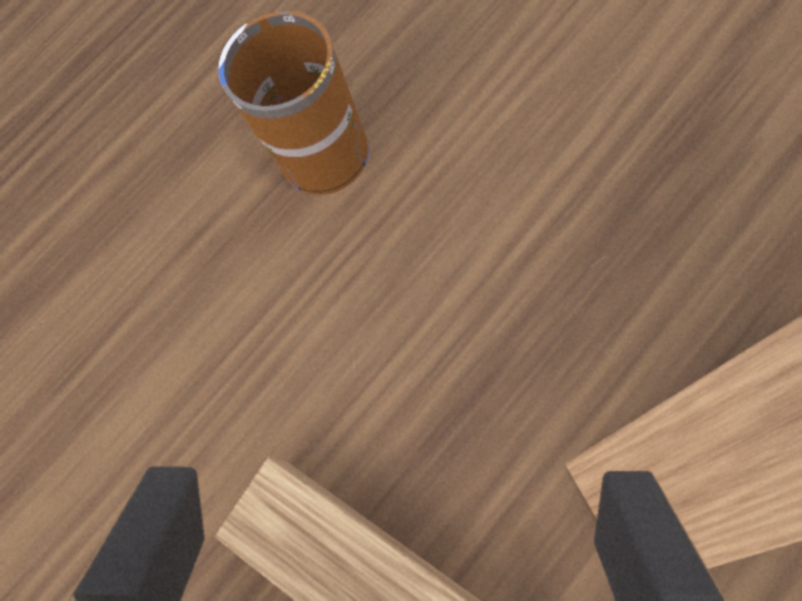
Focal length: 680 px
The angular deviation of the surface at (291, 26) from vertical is 1 deg.
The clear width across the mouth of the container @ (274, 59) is 4 centimetres.
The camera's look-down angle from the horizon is 69 deg.
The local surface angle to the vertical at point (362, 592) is 90 deg.
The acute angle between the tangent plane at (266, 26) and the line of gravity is 1 deg.
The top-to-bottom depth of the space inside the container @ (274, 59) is 6 centimetres.
